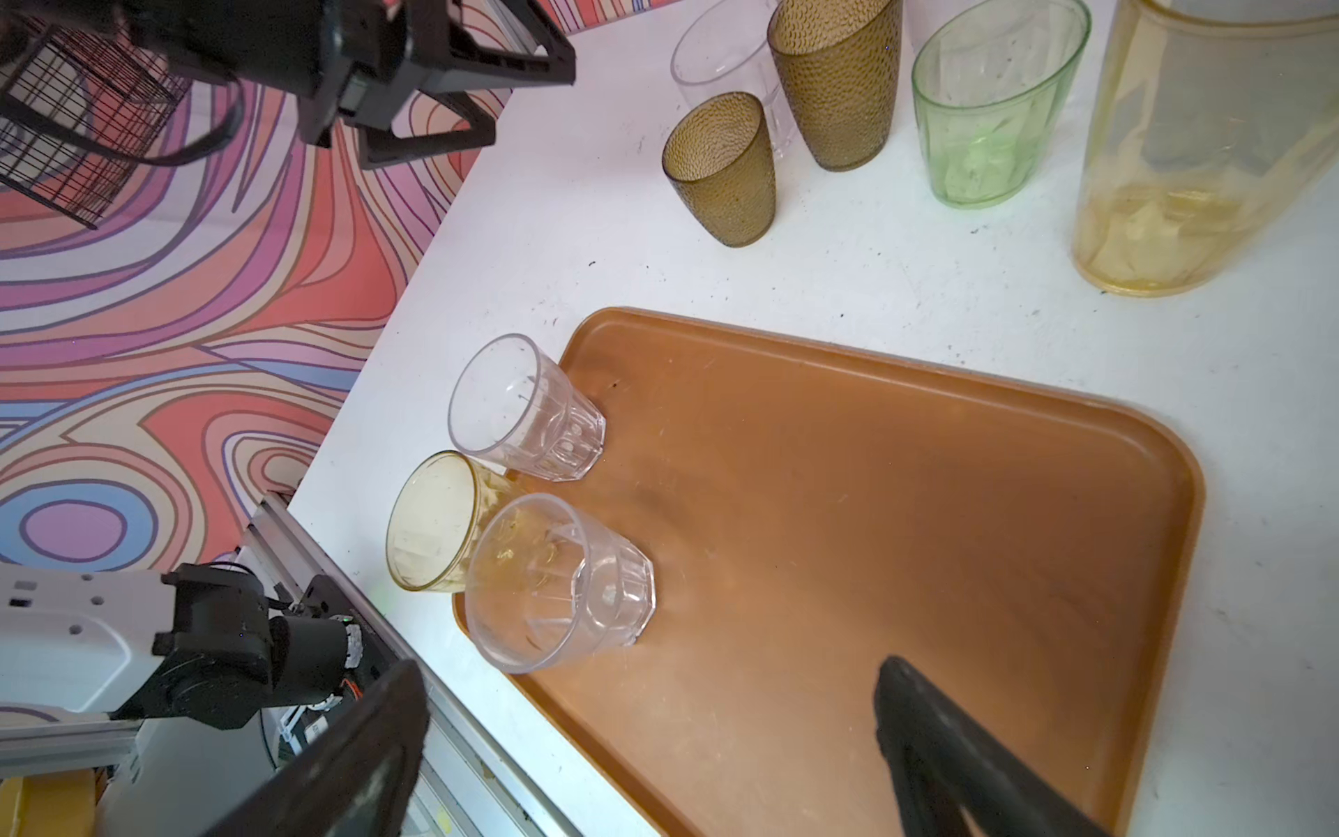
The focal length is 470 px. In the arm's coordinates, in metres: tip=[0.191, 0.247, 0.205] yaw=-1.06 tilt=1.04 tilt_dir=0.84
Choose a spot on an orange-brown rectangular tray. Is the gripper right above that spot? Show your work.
Orange-brown rectangular tray: pixel (862, 507)
Where the gripper would land: (816, 680)
Gap right in the picture: about 0.039 m
Gap up in the picture: about 0.080 m
Picture right, in the arm's axes = (cos(yaw), sin(yaw)) = (cos(-1.06), sin(-1.06)) = (0.489, -0.872)
Picture up, in the arm's axes = (-sin(yaw), cos(yaw)) = (0.872, 0.489)
Move = gap right * picture right + gap up * picture up = 0.039 * (0.489, -0.872) + 0.080 * (0.872, 0.489) = (0.089, 0.005) m
Goal = tip + move = (0.191, 0.247) + (0.089, 0.005) = (0.280, 0.252) m
Distance to move = sqrt(0.089^2 + 0.005^2) = 0.089 m
Lined up (within 0.02 m)? 0.089 >= 0.02, so no
